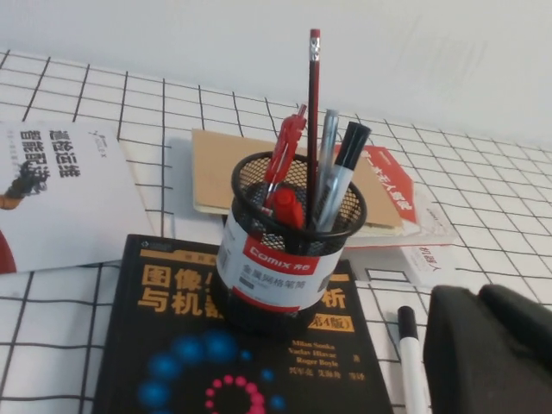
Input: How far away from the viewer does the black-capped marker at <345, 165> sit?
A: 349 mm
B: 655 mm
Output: A
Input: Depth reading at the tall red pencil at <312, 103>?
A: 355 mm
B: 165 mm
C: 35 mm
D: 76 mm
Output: A
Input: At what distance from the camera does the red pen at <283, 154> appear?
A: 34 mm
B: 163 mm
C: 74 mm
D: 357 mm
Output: D
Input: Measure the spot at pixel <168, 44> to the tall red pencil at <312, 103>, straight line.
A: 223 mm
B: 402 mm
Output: B
